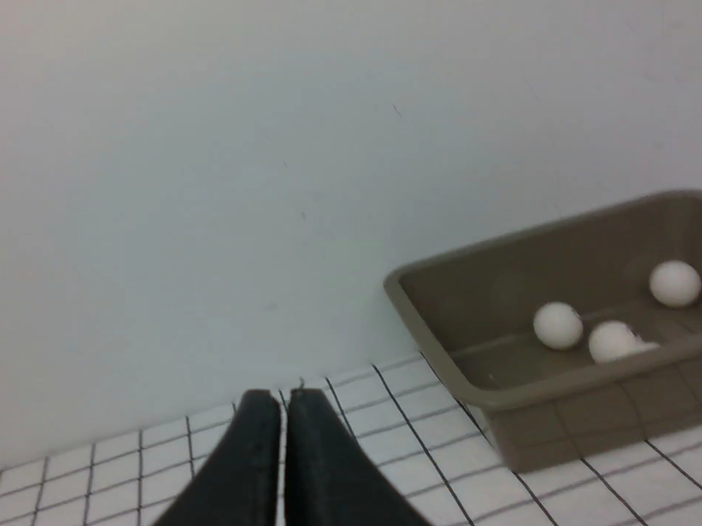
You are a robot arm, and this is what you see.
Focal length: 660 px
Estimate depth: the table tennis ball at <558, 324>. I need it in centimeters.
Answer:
Estimated at 56.6 cm.
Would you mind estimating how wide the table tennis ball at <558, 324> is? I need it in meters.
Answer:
Approximately 0.038 m.
